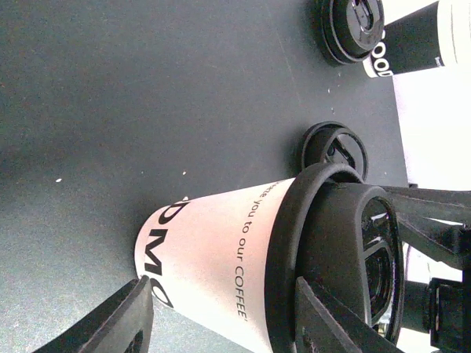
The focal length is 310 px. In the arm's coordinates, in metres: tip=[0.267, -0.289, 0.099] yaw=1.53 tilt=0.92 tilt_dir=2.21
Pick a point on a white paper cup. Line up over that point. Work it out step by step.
White paper cup: pixel (215, 256)
Where the gripper would land: (95, 263)
Error right in the picture: about 0.013 m
Error up in the picture: about 0.010 m
Picture right, in the arm's axes = (cos(yaw), sin(yaw)) = (cos(1.53), sin(1.53)) = (0.041, 0.999)
Picture up, in the arm's axes = (-sin(yaw), cos(yaw)) = (-0.999, 0.041)
Move = error right * picture right + error up * picture up = 0.013 * (0.041, 0.999) + 0.010 * (-0.999, 0.041) = (-0.009, 0.013) m
Goal = tip + move = (0.267, -0.289) + (-0.009, 0.013) = (0.258, -0.276) m
Length of the move = sqrt((-0.009)^2 + 0.013^2) = 0.016 m
Lined up before the move (within 0.02 m)? 0.016 < 0.02, so yes
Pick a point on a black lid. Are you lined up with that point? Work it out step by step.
Black lid: pixel (353, 23)
Where the gripper would land: (95, 263)
Error right in the picture: about 0.240 m
Error up in the picture: about 0.224 m
Picture right, in the arm's axes = (cos(yaw), sin(yaw)) = (cos(1.53), sin(1.53)) = (0.041, 0.999)
Picture up, in the arm's axes = (-sin(yaw), cos(yaw)) = (-0.999, 0.041)
Move = error right * picture right + error up * picture up = 0.240 * (0.041, 0.999) + 0.224 * (-0.999, 0.041) = (-0.214, 0.249) m
Goal = tip + move = (0.267, -0.289) + (-0.214, 0.249) = (0.053, -0.040) m
Length of the move = sqrt((-0.214)^2 + 0.249^2) = 0.328 m
Lined up (within 0.02 m)? 0.328 >= 0.02, so no
